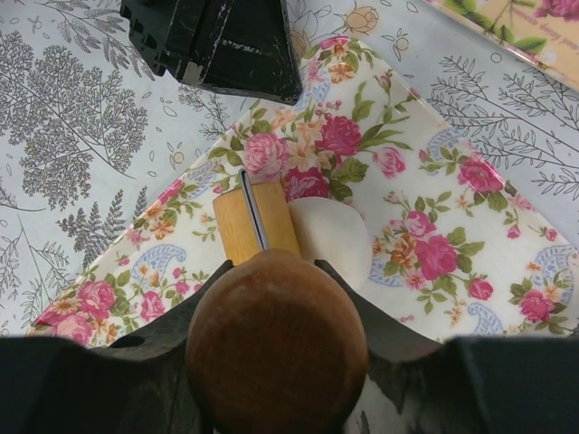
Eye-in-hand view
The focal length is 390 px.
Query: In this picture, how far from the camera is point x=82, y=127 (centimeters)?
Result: 26.8
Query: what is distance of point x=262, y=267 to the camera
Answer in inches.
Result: 3.0
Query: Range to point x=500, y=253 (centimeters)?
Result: 22.7
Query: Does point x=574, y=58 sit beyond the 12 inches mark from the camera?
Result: no
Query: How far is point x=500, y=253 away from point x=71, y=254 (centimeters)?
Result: 27.5
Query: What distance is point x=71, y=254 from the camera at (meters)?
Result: 0.266
